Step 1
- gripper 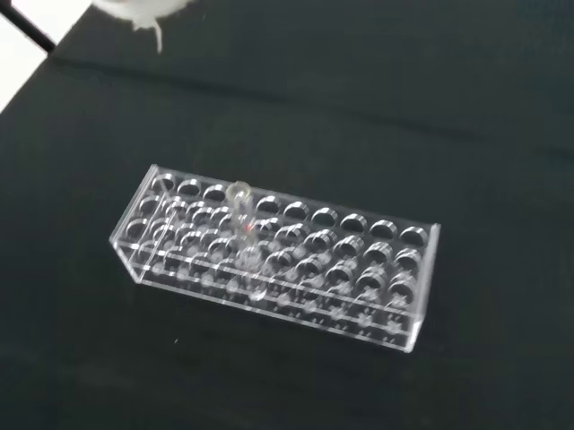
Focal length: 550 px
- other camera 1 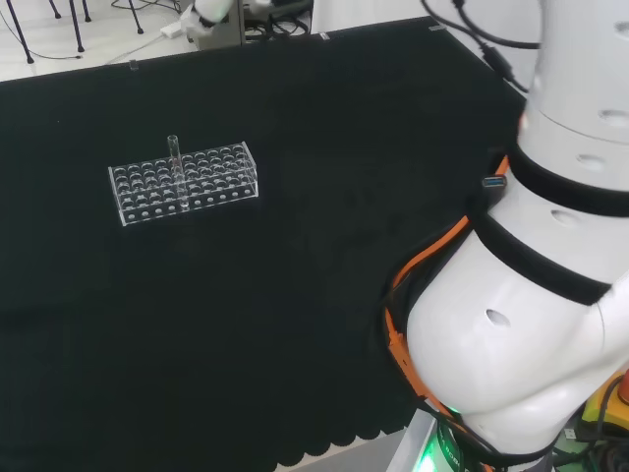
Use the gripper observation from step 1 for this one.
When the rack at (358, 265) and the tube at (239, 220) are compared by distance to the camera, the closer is the tube.
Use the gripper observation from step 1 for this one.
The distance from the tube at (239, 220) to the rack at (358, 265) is 12.2cm.
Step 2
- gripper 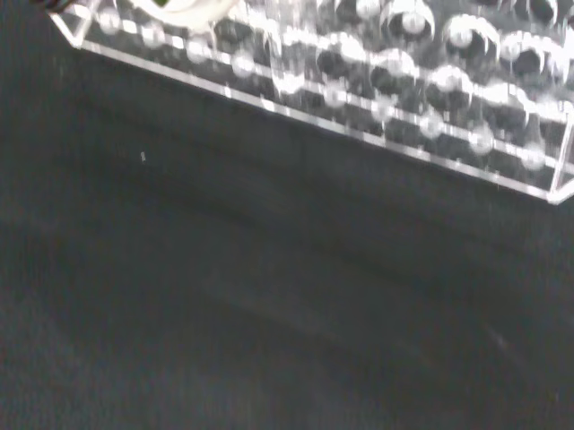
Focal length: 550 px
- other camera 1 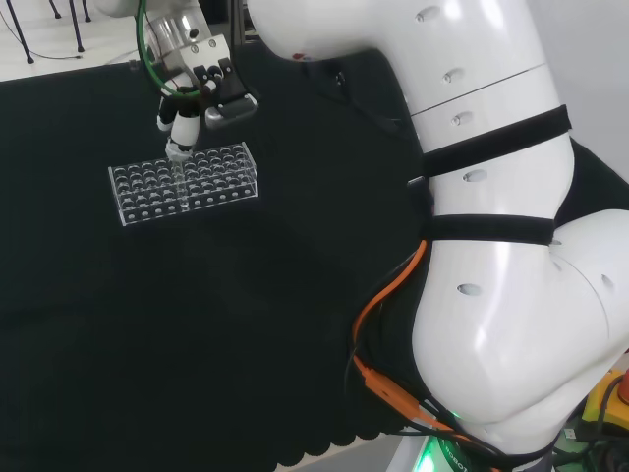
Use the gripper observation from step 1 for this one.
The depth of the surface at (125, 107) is 62.6cm.
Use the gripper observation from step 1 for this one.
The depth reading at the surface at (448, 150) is 56.9cm.
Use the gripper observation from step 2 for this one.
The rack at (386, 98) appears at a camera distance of 25.4cm.
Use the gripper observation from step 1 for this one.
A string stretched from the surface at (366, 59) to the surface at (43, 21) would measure 42.3cm.
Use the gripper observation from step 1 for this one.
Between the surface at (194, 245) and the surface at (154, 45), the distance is 32.7cm.
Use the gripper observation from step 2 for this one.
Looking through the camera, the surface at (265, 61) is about 25.6cm away.
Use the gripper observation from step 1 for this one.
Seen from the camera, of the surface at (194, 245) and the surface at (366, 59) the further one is the surface at (366, 59).
